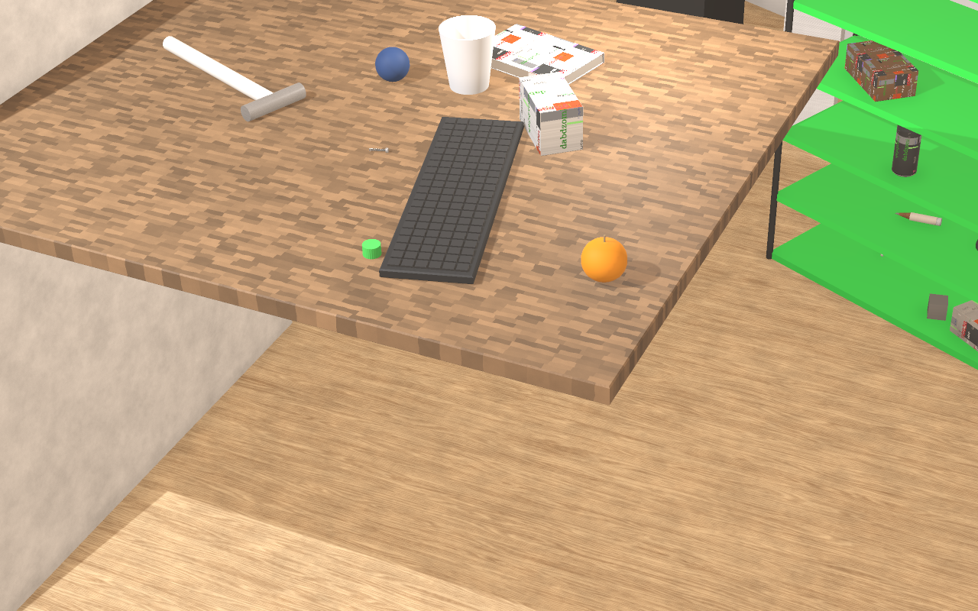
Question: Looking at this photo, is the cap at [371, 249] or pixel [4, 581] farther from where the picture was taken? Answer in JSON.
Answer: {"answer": "pixel [4, 581]"}

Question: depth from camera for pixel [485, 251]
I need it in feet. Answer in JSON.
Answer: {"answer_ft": 7.5}

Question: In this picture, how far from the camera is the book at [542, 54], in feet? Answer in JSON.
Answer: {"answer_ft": 9.0}

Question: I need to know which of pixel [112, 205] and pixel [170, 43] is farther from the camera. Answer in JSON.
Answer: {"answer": "pixel [170, 43]"}

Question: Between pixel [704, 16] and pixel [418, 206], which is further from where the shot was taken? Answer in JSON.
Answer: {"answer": "pixel [704, 16]"}

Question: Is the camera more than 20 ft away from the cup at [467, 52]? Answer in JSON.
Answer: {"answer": false}

